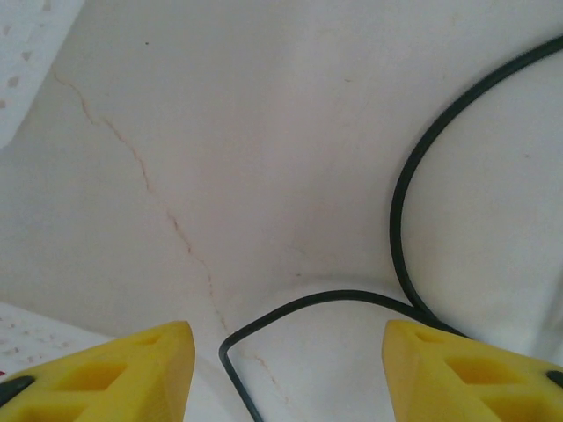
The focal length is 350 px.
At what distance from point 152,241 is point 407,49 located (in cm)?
11.2

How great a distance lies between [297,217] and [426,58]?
0.058 meters

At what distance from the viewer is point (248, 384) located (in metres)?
0.142

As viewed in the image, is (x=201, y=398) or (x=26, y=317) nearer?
(x=201, y=398)

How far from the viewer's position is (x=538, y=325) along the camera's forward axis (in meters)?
0.096

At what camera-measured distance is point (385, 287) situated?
109mm

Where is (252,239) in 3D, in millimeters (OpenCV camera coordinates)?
(-11, 10, 122)

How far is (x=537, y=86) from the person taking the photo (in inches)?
3.21

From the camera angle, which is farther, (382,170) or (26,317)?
(26,317)

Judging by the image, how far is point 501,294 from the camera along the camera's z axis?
9.7 cm

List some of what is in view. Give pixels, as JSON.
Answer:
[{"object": "black cable", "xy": [399, 202]}]

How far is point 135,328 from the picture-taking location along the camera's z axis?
158 millimetres

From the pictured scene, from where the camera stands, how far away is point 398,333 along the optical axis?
0.082 meters

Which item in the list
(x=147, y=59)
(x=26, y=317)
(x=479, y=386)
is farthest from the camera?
(x=26, y=317)

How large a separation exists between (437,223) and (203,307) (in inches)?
3.67

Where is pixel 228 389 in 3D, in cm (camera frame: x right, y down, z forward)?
(-2.3, 7.6, 14.7)

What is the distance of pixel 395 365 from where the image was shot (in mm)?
85

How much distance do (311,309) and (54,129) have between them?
0.126m
